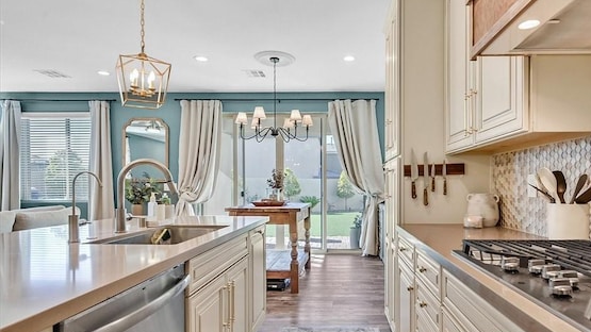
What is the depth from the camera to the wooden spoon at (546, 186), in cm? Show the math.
Opposite edges: (543, 167), (554, 202)
True size across the view ≈ 17.0 cm
Size in pixels = √((554 − 543)² + (202 − 167)²) = 37 px
Focal length ≈ 360 px
Depth = focal length × true size / size in pixels = 360 × 17.0 / 37 = 165.4 cm
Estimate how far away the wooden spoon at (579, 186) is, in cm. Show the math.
Opposite edges: (585, 173), (573, 203)
True size across the view ≈ 13.8 cm
Size in pixels = √((585 − 573)² + (203 − 173)²) = 32 px
Depth = focal length × true size / size in pixels = 360 × 13.8 / 32 = 155.2 cm
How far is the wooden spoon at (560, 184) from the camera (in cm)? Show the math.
Opposite edges: (557, 170), (564, 203)
True size across the view ≈ 15.4 cm
Size in pixels = √((564 − 557)² + (203 − 170)²) = 34 px
Depth = focal length × true size / size in pixels = 360 × 15.4 / 34 = 163.1 cm
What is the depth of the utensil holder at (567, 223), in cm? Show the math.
Opposite edges: (546, 221), (589, 221)
True size across the view ≈ 18.3 cm
Size in pixels = 589 − 546 = 43 px
Depth = focal length × true size / size in pixels = 360 × 18.3 / 43 = 153.2 cm
